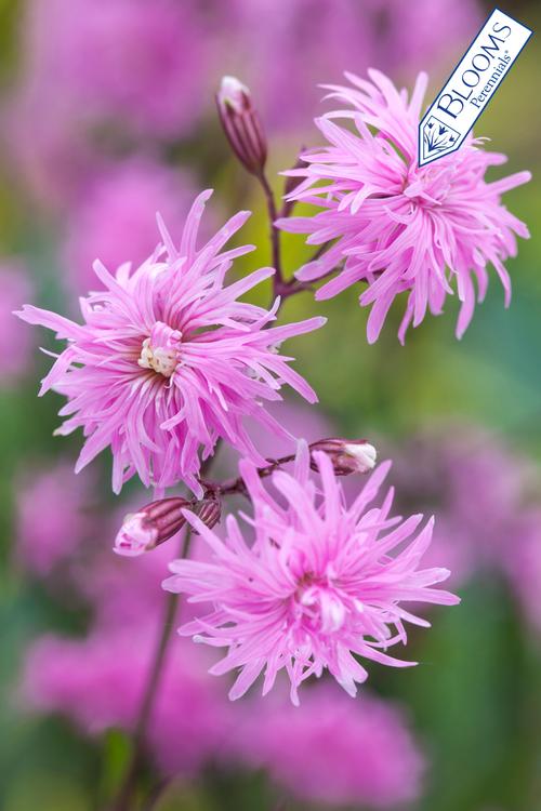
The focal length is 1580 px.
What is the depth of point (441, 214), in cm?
18.2
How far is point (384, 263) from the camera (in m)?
0.175
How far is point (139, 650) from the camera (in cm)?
25.7
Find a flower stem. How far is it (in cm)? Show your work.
Pixel: (273, 234)
Opposite edges: (262, 170), (280, 294)
Span in pixels = sqrt((280 - 262)^2 + (294 - 170)^2) = 125 px
True span: about 1.5 cm
Depth = focal length * true span / span in pixels = 1580 * 1.5 / 125 = 19.0 cm
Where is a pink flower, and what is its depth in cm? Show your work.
Pixel: (170, 360)
Opposite edges: (79, 468), (248, 213)
Span in pixels = sqrt((248 - 79)^2 + (468 - 213)^2) = 306 px
True span: about 3.4 cm
Depth = focal length * true span / span in pixels = 1580 * 3.4 / 306 = 17.6 cm
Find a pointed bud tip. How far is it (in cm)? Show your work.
Pixel: (241, 124)
Opposite edges: (225, 76), (259, 174)
Span in pixels = sqrt((259 - 225)^2 + (174 - 76)^2) = 104 px
True span: about 1.3 cm
Depth = focal length * true span / span in pixels = 1580 * 1.3 / 104 = 19.8 cm
